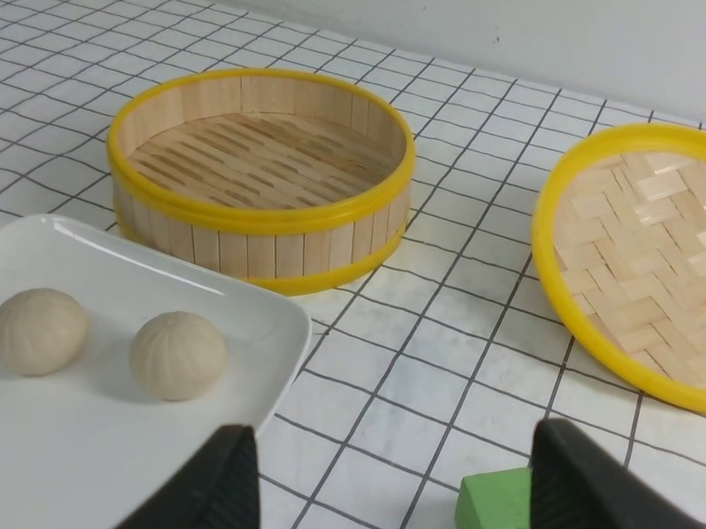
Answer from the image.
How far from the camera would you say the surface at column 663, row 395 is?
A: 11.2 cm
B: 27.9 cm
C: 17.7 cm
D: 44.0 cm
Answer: D
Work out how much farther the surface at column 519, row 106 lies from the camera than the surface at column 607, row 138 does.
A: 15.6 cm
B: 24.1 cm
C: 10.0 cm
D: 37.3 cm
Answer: B
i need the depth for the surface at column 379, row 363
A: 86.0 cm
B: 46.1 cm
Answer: B
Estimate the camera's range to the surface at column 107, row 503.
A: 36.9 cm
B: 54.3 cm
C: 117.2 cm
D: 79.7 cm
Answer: A
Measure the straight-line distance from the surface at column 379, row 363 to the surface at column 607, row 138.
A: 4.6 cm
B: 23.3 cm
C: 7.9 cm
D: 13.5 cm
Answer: B
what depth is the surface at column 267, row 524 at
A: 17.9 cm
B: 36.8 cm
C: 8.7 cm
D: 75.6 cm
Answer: B
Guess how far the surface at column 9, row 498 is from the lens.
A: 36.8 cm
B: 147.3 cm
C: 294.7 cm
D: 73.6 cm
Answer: A
